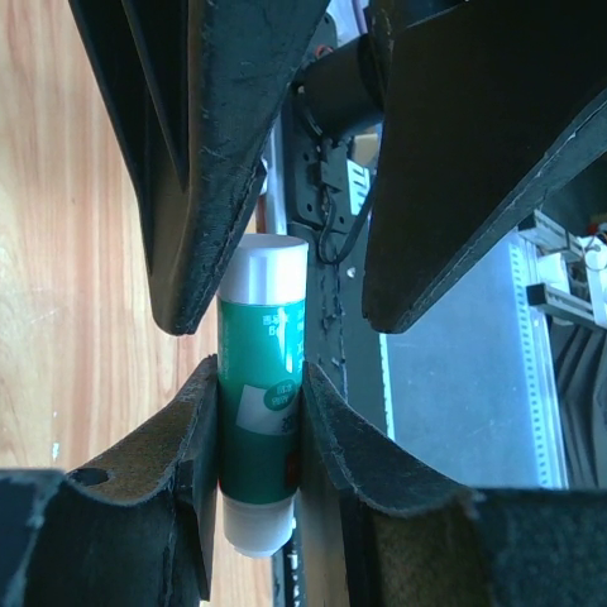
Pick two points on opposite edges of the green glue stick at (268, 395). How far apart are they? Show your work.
Actual span ≈ 1.7 cm
Edges: (220, 394), (297, 397)
Span in the image = √((297 − 220)² + (397 − 394)²) = 77 px
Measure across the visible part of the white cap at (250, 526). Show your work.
Actual span ≈ 1.6 cm
Edges: (225, 525), (291, 528)
Span in the image = √((291 − 225)² + (528 − 525)²) = 66 px
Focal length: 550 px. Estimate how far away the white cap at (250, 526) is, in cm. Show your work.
Depth = focal length × actual span ÷ span in the image = 550 × 1.6 ÷ 66 = 13.3 cm
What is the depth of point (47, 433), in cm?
24.5
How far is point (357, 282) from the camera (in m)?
0.44
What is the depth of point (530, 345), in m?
0.73
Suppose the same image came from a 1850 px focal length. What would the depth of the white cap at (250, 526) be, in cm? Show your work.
Depth = focal length × actual span ÷ span in the image = 1850 × 1.6 ÷ 66 = 44.8 cm
